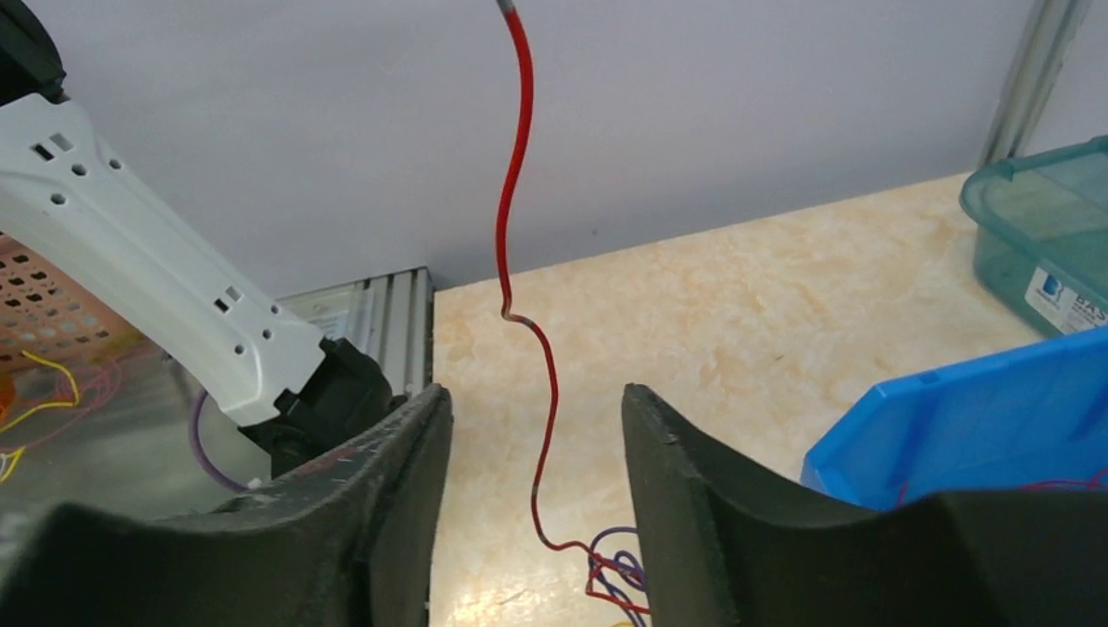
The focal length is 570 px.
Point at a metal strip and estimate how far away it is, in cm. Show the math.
Position in the image: (1017, 120)
Opposite edges: (1012, 71), (1051, 88)
Apparent size = √((1051 - 1012)² + (88 - 71)²) = 43 px
True size ≈ 4.5 cm
Depth = focal length · true size / apparent size = 570 · 4.5 / 43 = 59.7 cm
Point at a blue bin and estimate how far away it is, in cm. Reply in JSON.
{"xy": [994, 421], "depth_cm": 35.8}
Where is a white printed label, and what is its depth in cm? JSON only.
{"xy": [1068, 310], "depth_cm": 42.3}
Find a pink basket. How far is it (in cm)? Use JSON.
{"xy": [59, 325], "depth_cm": 62.7}
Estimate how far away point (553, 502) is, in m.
0.433
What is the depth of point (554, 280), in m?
0.637
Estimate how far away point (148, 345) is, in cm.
65.5
